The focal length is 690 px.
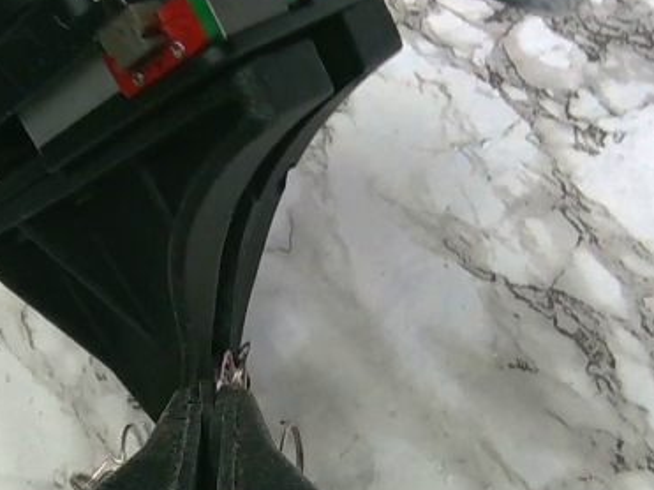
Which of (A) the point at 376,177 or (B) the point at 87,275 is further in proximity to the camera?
(A) the point at 376,177

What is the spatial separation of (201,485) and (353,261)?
14.4 cm

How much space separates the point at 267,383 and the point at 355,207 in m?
0.069

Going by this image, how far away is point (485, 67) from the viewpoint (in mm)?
267

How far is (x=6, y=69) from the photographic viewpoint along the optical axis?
0.375 ft

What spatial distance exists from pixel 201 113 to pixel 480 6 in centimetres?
20.3

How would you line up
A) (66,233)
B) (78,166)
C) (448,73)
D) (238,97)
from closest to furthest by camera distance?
(238,97) < (78,166) < (66,233) < (448,73)

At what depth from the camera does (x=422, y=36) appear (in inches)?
11.12

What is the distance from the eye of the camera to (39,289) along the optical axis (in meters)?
0.169

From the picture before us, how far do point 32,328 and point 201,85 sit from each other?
0.163m

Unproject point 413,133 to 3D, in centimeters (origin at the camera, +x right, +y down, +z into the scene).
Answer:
(3.0, -3.9, 25.5)

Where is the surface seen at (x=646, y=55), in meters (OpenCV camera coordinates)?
(0.108, -0.064, 0.256)

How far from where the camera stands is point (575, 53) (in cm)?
26.2

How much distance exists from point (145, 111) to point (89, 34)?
0.047 ft

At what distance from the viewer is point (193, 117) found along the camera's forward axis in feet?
0.370

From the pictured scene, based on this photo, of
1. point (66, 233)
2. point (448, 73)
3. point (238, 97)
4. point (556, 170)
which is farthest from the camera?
point (448, 73)

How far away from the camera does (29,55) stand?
0.362ft

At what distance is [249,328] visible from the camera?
8.71 inches

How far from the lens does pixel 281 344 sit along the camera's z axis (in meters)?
0.216

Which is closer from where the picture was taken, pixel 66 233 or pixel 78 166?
pixel 78 166

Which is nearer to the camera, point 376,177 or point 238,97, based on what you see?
point 238,97

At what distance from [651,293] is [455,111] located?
0.302 feet

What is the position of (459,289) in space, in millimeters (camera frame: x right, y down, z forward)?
(40, 14, 217)
